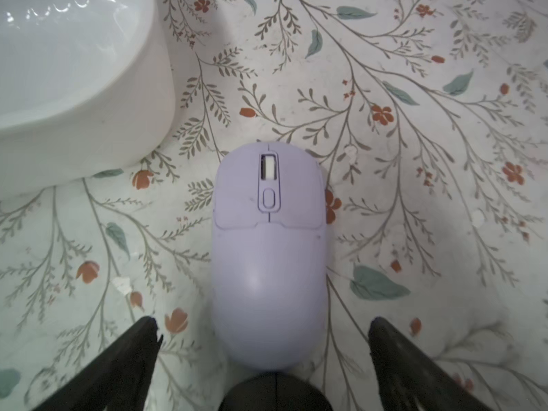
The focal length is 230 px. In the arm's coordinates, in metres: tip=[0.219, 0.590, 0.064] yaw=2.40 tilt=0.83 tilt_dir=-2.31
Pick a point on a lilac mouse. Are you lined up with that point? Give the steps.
Lilac mouse: at (270, 274)
Spot straight below the gripper: (264, 331)
Error right in the picture ≈ 0.002 m
Error up in the picture ≈ 0.022 m
Picture right, in the arm's axes = (cos(yaw), sin(yaw)) = (cos(2.40), sin(2.40)) = (-0.737, 0.675)
Picture up, in the arm's axes = (-sin(yaw), cos(yaw)) = (-0.675, -0.737)
Move = error right × picture right + error up × picture up = 0.002 × (-0.737, 0.675) + 0.022 × (-0.675, -0.737) = (-0.016, -0.015) m
Target = tip + move = (0.219, 0.590) + (-0.016, -0.015) = (0.203, 0.575) m
Distance to move = √((-0.016)² + (-0.015)²) = 0.022 m
Lined up (within 0.02 m)? 0.022 ≥ 0.02, so no
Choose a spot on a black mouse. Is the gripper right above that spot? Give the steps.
Black mouse: at (275, 392)
Spot straight below the gripper: (264, 331)
Error right in the picture ≈ 0.005 m
Error up in the picture ≈ -0.024 m
Picture right, in the arm's axes = (cos(yaw), sin(yaw)) = (cos(2.40), sin(2.40)) = (-0.737, 0.675)
Picture up, in the arm's axes = (-sin(yaw), cos(yaw)) = (-0.675, -0.737)
Move = error right × picture right + error up × picture up = 0.005 × (-0.737, 0.675) + (-0.024) × (-0.675, -0.737) = (0.013, 0.021) m
Target = tip + move = (0.219, 0.590) + (0.013, 0.021) = (0.232, 0.611) m
Distance to move = √(0.013² + 0.021²) = 0.025 m
Lined up (within 0.02 m)? 0.025 ≥ 0.02, so no
